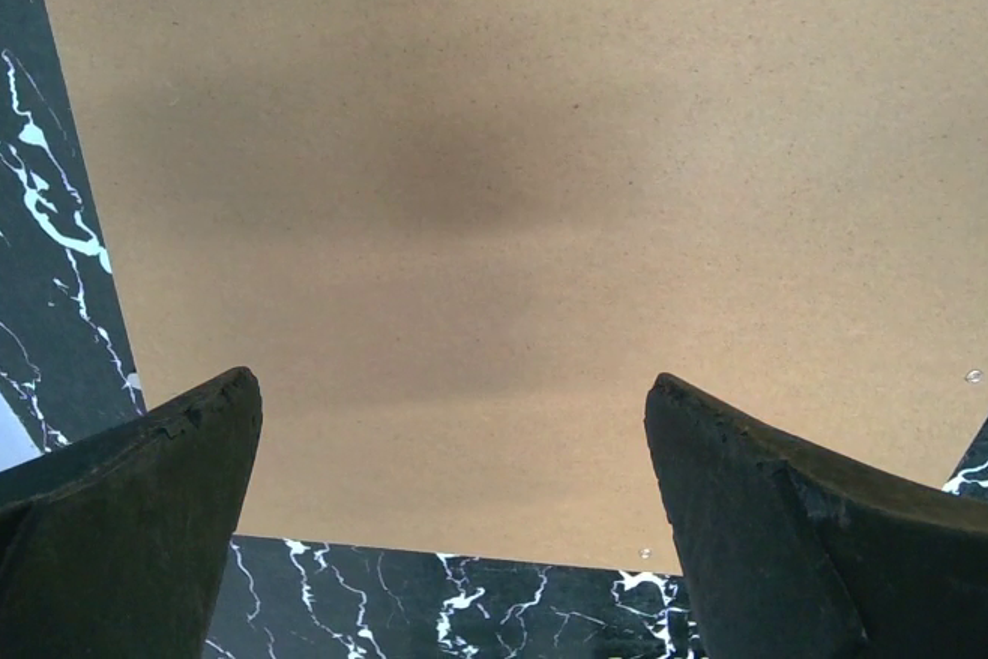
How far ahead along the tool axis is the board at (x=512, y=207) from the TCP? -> 66 mm
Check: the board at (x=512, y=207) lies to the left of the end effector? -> no
